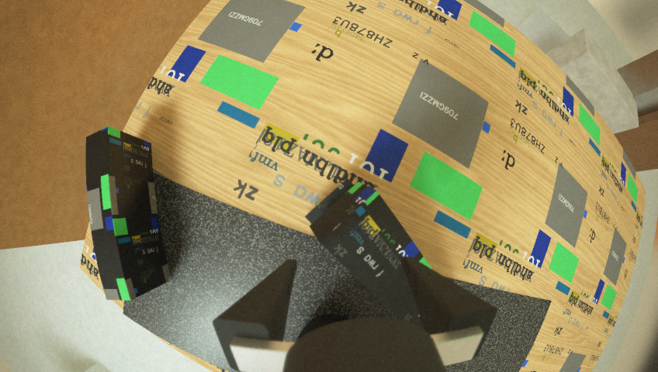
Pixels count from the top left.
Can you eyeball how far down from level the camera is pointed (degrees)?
85
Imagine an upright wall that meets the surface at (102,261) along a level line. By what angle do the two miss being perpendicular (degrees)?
0
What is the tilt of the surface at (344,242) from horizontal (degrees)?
22
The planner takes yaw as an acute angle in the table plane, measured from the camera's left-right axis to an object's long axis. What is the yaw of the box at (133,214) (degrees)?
79
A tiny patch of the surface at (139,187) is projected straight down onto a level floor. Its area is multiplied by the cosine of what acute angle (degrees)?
90
